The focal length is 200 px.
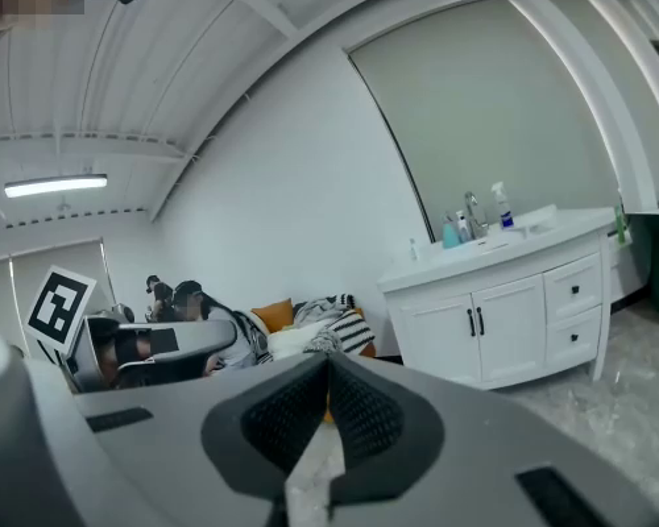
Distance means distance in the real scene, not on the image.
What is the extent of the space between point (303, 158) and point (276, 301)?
4.184 ft

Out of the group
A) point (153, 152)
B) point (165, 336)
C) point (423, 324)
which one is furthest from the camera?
point (153, 152)

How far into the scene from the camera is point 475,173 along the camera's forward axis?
1.042 meters

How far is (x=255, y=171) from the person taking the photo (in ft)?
5.436

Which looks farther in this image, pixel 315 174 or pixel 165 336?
pixel 315 174

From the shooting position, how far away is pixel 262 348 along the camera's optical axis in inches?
56.21

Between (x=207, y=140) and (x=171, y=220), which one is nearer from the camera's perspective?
(x=207, y=140)

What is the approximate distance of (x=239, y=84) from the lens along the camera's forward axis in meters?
1.375

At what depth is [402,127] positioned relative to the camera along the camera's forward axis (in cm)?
117.6

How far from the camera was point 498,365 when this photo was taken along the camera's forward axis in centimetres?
65.1

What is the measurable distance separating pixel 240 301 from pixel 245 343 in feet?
3.135

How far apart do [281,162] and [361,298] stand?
4.128 ft

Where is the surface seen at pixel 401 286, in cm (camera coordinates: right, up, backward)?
(28.3, -9.2, -76.0)

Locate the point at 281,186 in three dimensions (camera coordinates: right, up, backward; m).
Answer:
(-0.398, 0.638, -1.550)

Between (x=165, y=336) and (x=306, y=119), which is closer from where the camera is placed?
(x=165, y=336)

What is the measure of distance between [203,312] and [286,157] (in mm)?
1316

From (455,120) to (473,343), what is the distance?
1.331 meters

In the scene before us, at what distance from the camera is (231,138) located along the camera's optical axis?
5.700 ft

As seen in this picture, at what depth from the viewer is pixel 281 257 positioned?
5.553 feet

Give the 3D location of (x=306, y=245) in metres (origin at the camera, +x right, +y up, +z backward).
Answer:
(-0.181, 0.139, -1.544)

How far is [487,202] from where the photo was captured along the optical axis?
104.8 centimetres

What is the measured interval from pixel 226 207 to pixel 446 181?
2048 mm

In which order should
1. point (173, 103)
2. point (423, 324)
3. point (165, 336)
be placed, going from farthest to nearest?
point (173, 103) > point (423, 324) > point (165, 336)
